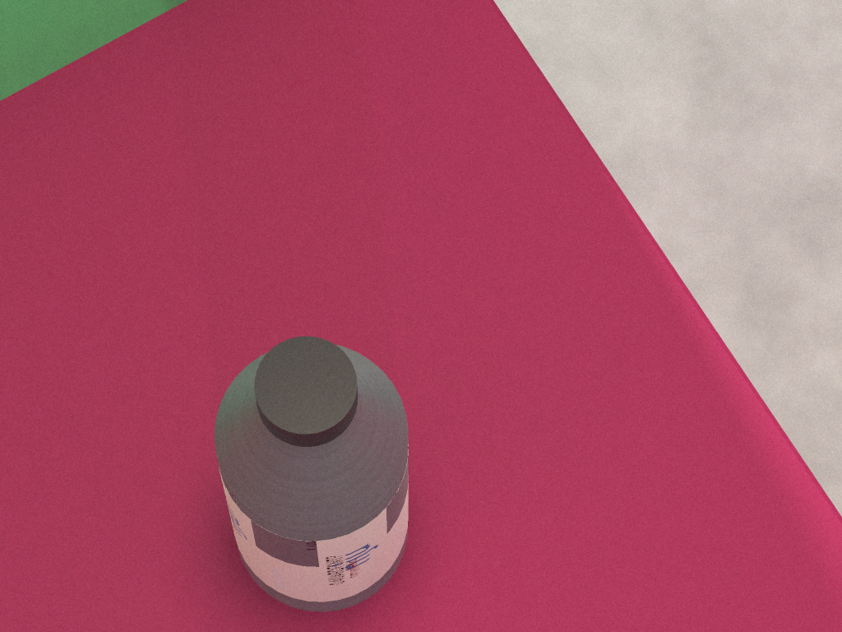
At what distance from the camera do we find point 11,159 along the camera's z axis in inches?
39.42

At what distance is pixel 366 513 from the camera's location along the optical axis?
0.846 m

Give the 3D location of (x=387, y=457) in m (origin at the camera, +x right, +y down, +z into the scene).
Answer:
(-0.010, 0.043, 0.840)

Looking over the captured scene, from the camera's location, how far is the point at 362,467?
0.832 meters

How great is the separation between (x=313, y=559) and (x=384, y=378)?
67mm

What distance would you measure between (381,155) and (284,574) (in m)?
0.176

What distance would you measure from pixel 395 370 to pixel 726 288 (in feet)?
2.236

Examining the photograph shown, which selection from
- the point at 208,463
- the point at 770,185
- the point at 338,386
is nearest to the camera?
the point at 338,386

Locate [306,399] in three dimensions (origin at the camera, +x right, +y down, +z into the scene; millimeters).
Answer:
(-33, 24, 803)

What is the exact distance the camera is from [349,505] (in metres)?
0.838

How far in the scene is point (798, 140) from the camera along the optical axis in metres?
1.661

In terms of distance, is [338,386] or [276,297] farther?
[276,297]

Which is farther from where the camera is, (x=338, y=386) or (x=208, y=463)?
(x=208, y=463)

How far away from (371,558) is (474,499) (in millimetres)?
71

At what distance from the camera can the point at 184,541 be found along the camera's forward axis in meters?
0.955

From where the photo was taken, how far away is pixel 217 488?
0.961 meters

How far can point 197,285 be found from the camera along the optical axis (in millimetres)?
985

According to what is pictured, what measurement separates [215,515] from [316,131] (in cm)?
14.8

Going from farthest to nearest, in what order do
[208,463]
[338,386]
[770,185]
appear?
1. [770,185]
2. [208,463]
3. [338,386]

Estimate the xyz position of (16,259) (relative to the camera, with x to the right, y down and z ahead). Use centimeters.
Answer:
(-14.5, -2.0, 98.8)

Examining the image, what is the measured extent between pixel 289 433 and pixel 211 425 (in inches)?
6.75

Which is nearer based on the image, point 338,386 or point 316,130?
point 338,386

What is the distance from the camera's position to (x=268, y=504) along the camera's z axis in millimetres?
838
